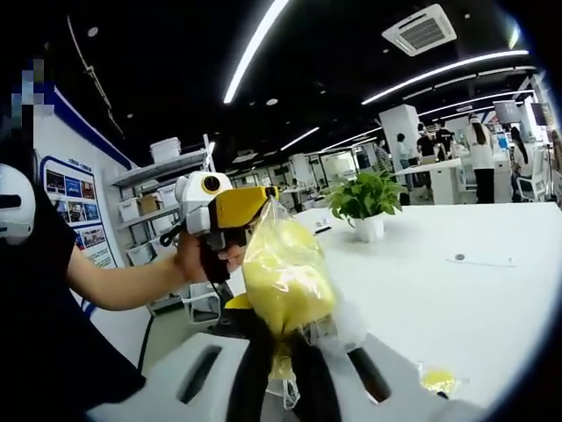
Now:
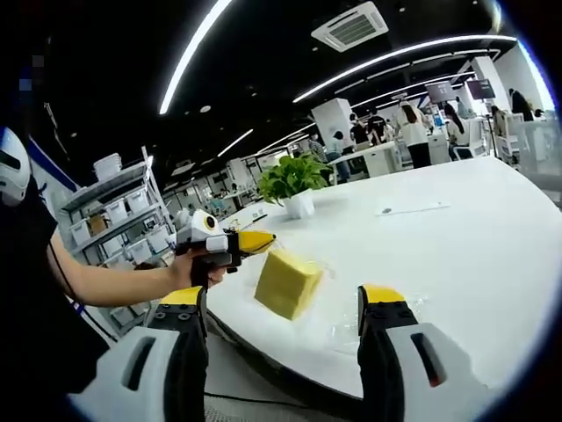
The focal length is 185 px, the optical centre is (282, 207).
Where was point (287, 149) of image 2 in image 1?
[351, 151]
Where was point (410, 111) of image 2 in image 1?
[480, 130]
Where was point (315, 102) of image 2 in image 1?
[383, 106]
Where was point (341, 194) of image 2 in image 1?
[410, 221]
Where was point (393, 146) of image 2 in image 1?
[459, 165]
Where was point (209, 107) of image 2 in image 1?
[276, 101]
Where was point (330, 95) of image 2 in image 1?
[398, 100]
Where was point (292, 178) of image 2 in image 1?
[370, 200]
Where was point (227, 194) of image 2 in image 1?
[287, 189]
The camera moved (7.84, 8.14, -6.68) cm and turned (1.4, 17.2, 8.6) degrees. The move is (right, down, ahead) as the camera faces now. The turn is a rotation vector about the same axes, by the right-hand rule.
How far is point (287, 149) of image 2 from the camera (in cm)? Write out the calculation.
Same point in image 1: (351, 151)
Lens distortion: too large to triangulate
Estimated depth: about 549.5 cm
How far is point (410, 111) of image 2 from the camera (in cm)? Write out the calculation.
Same point in image 1: (480, 130)
Lens distortion: too large to triangulate
Estimated depth: about 184.3 cm
